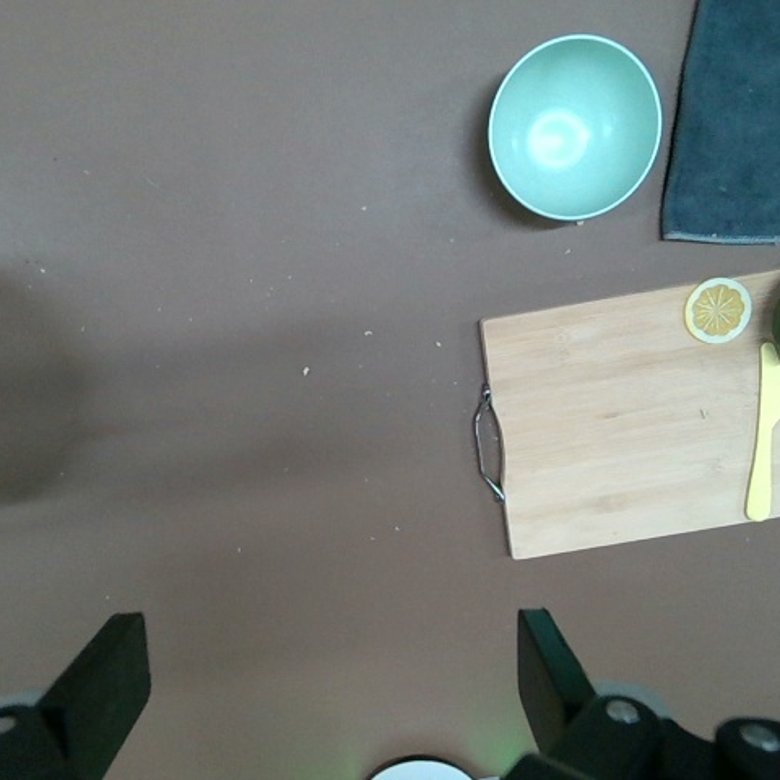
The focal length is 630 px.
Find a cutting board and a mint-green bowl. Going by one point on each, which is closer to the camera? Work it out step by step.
Cutting board: pixel (626, 415), depth ≈ 57.6 cm
Mint-green bowl: pixel (576, 109), depth ≈ 51.5 cm
Compare the depths: 51.5 < 57.6
Closer: mint-green bowl
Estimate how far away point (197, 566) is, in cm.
62.2
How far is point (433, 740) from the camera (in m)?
0.67
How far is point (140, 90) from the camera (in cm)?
52.0
